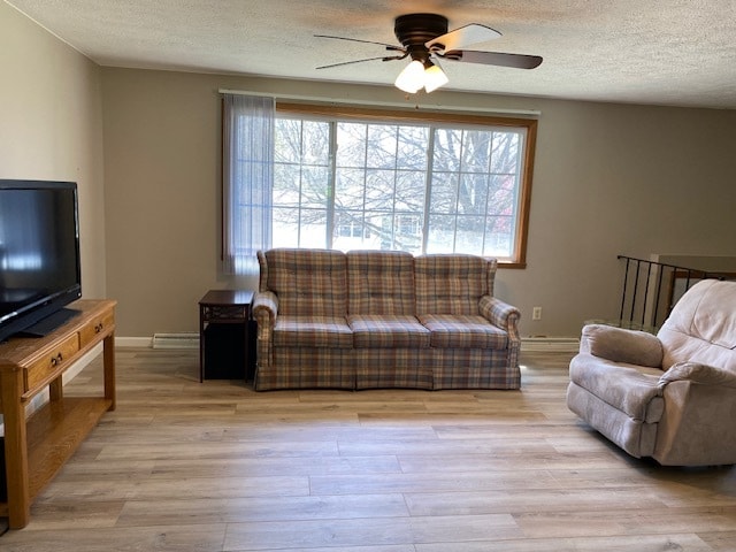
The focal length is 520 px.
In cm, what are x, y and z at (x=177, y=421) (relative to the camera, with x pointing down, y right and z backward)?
(85, -112, -305)

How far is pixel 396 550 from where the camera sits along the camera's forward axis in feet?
6.60

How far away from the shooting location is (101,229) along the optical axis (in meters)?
4.18

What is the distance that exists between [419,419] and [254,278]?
1.95m

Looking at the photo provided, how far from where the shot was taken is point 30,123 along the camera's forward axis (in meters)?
3.02

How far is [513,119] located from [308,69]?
1.85 metres

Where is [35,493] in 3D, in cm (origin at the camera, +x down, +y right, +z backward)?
(88, -135, -211)

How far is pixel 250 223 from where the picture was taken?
14.1ft

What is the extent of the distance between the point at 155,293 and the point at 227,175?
1174 mm

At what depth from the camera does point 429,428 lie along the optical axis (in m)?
3.12

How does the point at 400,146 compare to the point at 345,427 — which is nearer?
the point at 345,427

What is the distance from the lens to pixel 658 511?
2.35m

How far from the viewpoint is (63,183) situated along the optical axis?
2.70 meters

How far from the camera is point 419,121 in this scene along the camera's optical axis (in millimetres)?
4480

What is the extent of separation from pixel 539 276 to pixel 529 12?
275 cm

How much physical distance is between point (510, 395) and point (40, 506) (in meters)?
2.84

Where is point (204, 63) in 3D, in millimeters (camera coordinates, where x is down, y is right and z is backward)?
(-1569, -1212, -3846)

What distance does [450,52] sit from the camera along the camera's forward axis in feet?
8.77

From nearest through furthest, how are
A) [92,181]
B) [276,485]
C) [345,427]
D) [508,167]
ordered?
[276,485]
[345,427]
[92,181]
[508,167]

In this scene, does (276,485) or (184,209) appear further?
(184,209)

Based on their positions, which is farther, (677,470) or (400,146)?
(400,146)

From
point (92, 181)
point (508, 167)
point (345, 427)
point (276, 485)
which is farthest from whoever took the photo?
point (508, 167)

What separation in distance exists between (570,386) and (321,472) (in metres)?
1.65
